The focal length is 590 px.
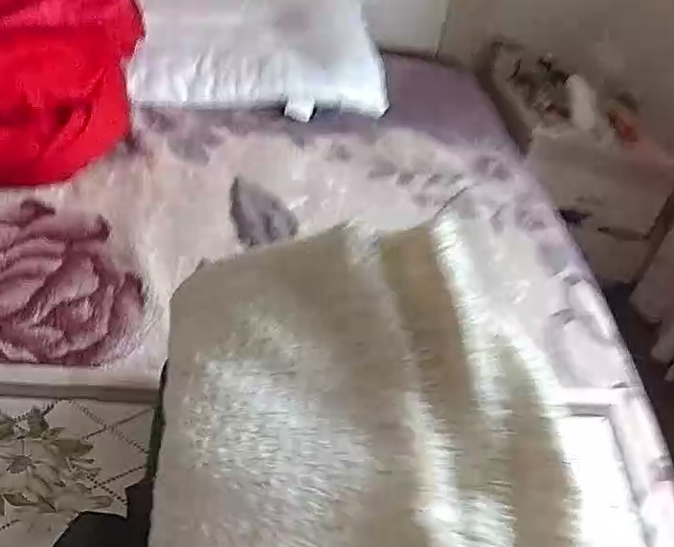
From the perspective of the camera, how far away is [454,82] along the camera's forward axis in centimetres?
126.8

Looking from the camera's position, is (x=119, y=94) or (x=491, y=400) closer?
(x=491, y=400)

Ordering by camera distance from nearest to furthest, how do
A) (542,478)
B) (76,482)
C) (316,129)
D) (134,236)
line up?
(542,478) < (76,482) < (134,236) < (316,129)

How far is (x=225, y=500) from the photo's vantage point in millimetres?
277

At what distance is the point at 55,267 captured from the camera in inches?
25.50

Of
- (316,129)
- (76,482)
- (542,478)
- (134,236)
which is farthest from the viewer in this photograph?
(316,129)

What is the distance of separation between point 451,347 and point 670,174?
1.248 metres

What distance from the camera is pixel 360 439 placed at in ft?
1.002

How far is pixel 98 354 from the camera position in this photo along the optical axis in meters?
0.567

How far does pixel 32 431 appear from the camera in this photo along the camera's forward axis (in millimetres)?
480

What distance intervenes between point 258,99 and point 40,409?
680mm

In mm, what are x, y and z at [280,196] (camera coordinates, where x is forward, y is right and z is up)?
(821, -76, 109)

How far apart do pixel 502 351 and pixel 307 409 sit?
0.126 m

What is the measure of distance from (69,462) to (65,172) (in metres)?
0.461

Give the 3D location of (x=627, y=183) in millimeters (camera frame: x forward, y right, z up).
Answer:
(1277, 701, 241)

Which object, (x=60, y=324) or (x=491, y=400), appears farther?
(x=60, y=324)

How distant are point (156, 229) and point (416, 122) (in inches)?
21.96

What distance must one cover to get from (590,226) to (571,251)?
559 millimetres

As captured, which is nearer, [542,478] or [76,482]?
[542,478]

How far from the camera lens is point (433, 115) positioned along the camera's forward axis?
1112 millimetres

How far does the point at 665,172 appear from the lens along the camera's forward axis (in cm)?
126.8

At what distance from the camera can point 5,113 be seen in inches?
26.49

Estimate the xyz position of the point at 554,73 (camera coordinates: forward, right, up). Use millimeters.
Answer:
(1338, 555, 512)
